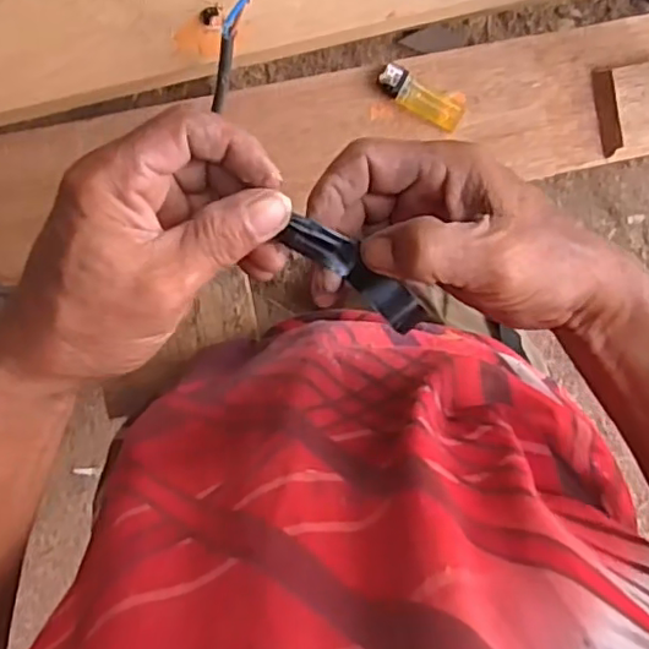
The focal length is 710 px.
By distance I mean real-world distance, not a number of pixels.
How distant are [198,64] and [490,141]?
8.42 inches

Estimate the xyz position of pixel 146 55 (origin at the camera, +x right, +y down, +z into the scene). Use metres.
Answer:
(-0.110, -0.167, 0.421)

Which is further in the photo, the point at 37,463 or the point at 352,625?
the point at 37,463

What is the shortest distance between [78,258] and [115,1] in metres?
0.218

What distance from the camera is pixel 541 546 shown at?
26.5 cm

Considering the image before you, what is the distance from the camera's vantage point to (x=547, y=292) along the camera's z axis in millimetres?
299

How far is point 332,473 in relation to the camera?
12.42 inches

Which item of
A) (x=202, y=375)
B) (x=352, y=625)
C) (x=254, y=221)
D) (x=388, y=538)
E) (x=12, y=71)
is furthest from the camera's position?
(x=202, y=375)

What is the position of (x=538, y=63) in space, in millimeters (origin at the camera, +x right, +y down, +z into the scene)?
(160, -196, 502)

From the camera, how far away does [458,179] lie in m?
0.301

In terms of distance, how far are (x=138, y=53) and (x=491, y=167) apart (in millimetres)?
243

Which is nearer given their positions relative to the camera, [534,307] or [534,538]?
[534,538]

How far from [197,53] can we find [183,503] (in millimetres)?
266

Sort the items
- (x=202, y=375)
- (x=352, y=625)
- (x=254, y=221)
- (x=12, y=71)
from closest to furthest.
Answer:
(x=352, y=625) < (x=254, y=221) < (x=12, y=71) < (x=202, y=375)

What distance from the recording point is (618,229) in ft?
4.427

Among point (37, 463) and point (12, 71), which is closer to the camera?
point (37, 463)

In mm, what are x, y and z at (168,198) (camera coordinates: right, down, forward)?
(-68, -56, 304)

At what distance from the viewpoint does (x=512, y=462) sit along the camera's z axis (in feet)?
1.067

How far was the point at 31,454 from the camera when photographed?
31.5 cm

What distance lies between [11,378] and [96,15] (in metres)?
0.244

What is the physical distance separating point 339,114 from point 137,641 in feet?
1.177

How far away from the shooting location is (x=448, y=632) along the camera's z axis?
0.216m

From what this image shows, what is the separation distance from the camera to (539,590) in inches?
9.52
